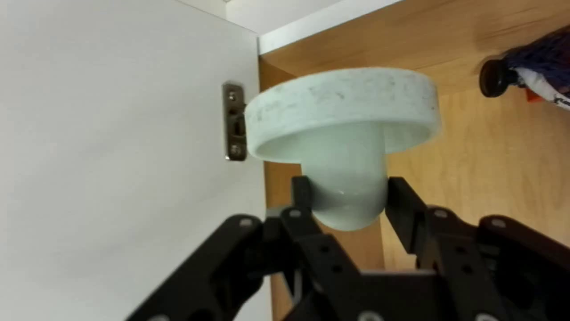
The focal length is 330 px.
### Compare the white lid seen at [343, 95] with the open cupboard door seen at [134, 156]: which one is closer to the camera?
white lid

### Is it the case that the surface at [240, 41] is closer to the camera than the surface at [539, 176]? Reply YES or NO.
YES.

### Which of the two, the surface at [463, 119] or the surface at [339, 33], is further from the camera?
surface at [463, 119]

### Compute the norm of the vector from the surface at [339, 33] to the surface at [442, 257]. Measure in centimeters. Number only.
22.6

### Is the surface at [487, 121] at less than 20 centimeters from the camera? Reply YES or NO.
NO.

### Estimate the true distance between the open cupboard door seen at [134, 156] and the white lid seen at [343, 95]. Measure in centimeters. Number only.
14.6

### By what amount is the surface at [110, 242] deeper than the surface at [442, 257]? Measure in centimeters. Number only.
10.1

